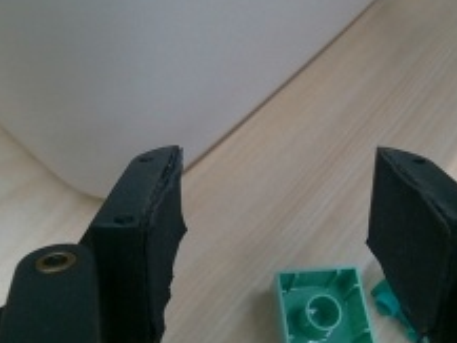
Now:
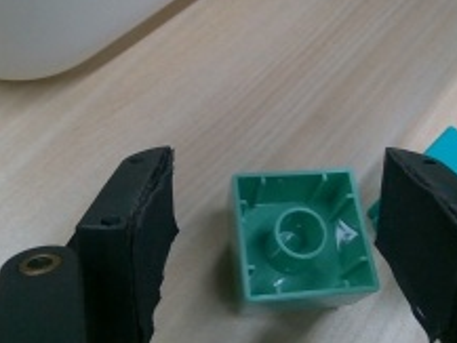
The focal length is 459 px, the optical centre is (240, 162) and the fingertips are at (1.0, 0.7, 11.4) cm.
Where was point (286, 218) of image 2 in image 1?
[313, 301]
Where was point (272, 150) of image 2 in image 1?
[300, 245]
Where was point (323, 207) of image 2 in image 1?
[338, 290]
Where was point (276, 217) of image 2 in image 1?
[307, 301]
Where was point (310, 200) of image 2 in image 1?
[329, 285]
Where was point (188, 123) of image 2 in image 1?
[239, 225]
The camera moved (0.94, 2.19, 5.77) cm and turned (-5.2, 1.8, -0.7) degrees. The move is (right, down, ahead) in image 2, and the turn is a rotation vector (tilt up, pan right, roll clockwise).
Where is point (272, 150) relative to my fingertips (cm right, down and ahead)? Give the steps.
Match in image 1: (300, 245)
Lens distortion: small
Without the rotation = (300, 245) rotated by (5.2, -1.8, 0.7) degrees = (284, 203)
Disparity in y = 203 − 150 = 53 px
Pixels from centre = 203 − 162 = 41 px
Depth = (focal length × move down − pixels from centre × move ahead) ÷ disparity = (459 × 2.19 − 41 × 5.77) ÷ 53 = (1005.21 − 236.57) ÷ 53 = 768.64 ÷ 53 = 14.5 cm
Right of the camera = (x − centre x) × depth ÷ focal length = (272 − 240) × 14.5 ÷ 459 = 1.0 cm
Down from the camera = (y − centre y) × depth ÷ focal length = (150 − 162) × 14.5 ÷ 459 = -0.4 cm
Offset = (right, down, depth) − fingertips = (1.0, -0.4, 14.5) − (1.0, 0.7, 11.4) = (0.0, -1.1, 3.1) cm
Between the fingers? no
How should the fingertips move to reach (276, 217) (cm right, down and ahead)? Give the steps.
Match in image 1: (307, 301)
Lens distortion: small
Without the rotation = (307, 301) rotated by (5.2, -1.8, 0.7) degrees = (290, 257)
Disparity in y = 257 − 217 = 40 px
Pixels from centre = 257 − 162 = 95 px
Depth = (focal length × move down − pixels from centre × move ahead) ÷ disparity = (459 × 2.19 − 95 × 5.77) ÷ 40 = (1005.21 − 548.15) ÷ 40 = 457.06 ÷ 40 = 11.4 cm
Right of the camera = (x − centre x) × depth ÷ focal length = (276 − 240) × 11.4 ÷ 459 = 0.9 cm
Down from the camera = (y − centre y) × depth ÷ focal length = (217 − 162) × 11.4 ÷ 459 = 1.4 cm
Offset = (right, down, depth) − fingertips = (0.9, 1.4, 11.4) − (1.0, 0.7, 11.4) = (-0.1, 0.7, 0.0) cm
Between the fingers? yes
